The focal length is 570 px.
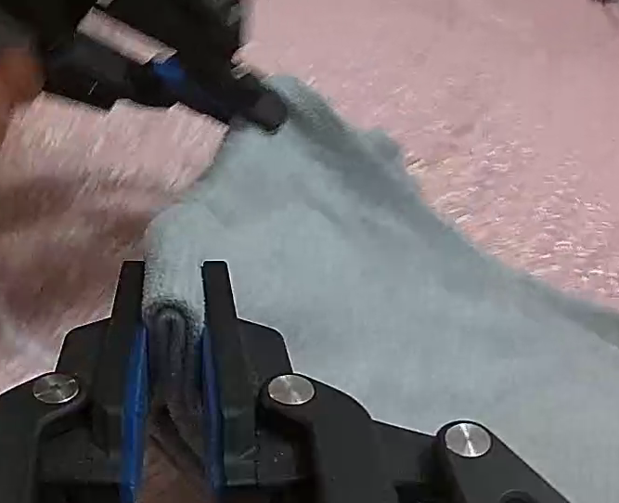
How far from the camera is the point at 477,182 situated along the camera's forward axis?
0.483 meters

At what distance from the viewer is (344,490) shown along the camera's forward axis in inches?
2.74

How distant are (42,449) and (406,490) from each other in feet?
0.168

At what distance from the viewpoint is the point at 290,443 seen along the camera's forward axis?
8.2cm

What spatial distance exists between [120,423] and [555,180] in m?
0.534

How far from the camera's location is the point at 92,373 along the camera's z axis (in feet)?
0.286

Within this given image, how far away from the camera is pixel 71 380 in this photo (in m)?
0.083

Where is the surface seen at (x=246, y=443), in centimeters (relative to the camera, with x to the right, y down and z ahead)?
(-0.8, 2.8, 8.1)

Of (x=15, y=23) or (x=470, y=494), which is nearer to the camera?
(x=470, y=494)

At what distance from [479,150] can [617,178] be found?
0.188 m

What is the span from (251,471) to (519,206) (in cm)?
43.7

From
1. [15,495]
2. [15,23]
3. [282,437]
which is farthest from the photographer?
[15,23]

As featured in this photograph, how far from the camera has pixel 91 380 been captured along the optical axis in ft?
0.279

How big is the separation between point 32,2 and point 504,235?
1.221 ft

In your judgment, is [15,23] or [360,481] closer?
[360,481]

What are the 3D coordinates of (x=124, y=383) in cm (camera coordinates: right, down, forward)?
(-2.8, 2.2, 8.5)

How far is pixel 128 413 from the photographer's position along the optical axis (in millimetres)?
81

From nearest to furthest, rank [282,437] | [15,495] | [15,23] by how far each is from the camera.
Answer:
[15,495]
[282,437]
[15,23]

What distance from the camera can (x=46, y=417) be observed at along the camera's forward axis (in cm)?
7.4

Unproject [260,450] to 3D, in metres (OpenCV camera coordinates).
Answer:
(-0.006, 0.029, 0.081)

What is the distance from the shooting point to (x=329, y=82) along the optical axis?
0.591m

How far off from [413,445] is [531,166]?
1.682 ft
